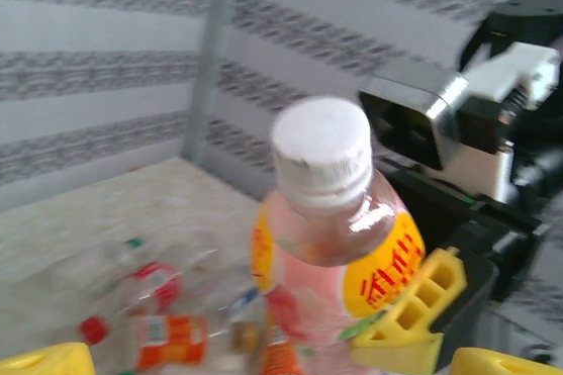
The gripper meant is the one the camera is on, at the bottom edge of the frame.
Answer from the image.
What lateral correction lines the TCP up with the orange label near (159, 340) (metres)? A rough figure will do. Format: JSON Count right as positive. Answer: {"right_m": -0.12}
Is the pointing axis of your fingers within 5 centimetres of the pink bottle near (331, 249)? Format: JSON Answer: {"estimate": true}
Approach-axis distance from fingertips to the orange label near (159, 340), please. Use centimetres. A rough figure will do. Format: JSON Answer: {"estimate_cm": 27}
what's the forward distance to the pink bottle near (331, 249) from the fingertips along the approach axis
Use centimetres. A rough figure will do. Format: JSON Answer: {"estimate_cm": 5}
